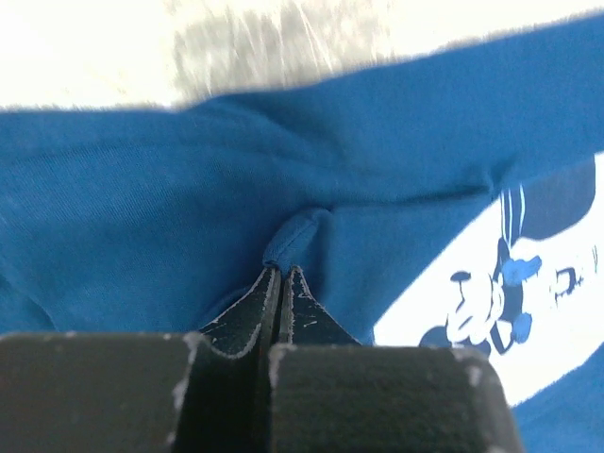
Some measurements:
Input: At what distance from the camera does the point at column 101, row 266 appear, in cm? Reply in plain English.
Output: In this image, the depth of the point at column 101, row 266 is roughly 13.3 centimeters.
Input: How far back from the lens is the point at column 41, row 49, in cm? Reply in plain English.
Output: The camera sees the point at column 41, row 49 at a depth of 11.7 centimeters.
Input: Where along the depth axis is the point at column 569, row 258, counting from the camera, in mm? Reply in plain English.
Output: The distance between the lens and the point at column 569, row 258 is 230 millimeters.
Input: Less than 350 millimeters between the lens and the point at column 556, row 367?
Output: yes
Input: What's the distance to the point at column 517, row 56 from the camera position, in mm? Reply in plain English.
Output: The point at column 517, row 56 has a depth from the camera of 176 millimeters.
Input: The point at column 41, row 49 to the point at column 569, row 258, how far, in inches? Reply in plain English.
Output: The estimated distance from the point at column 569, row 258 to the point at column 41, row 49 is 11.3 inches.
